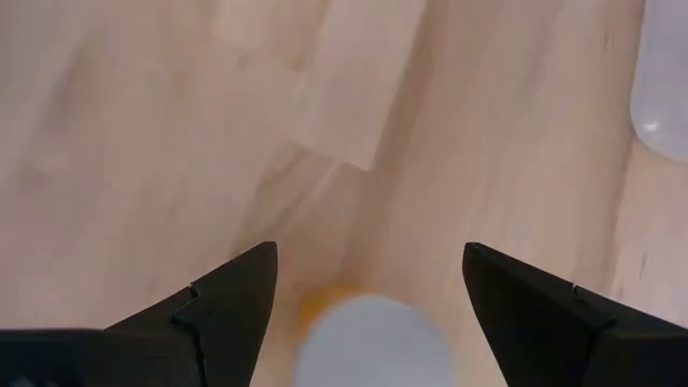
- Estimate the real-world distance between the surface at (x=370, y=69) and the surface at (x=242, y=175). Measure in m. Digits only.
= 0.081
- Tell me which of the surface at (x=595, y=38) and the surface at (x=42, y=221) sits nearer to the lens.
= surface at (x=42, y=221)
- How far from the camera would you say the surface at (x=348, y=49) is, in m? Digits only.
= 0.170
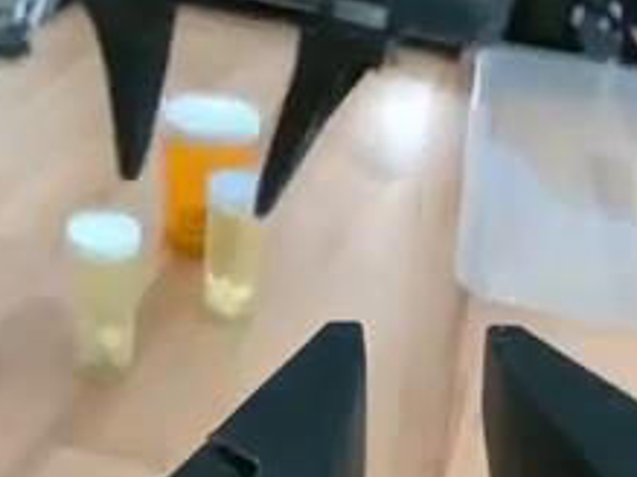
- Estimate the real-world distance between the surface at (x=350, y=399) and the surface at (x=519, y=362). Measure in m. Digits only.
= 0.019
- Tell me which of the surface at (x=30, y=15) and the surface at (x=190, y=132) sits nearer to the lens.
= surface at (x=190, y=132)
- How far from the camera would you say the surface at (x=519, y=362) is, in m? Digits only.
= 0.095
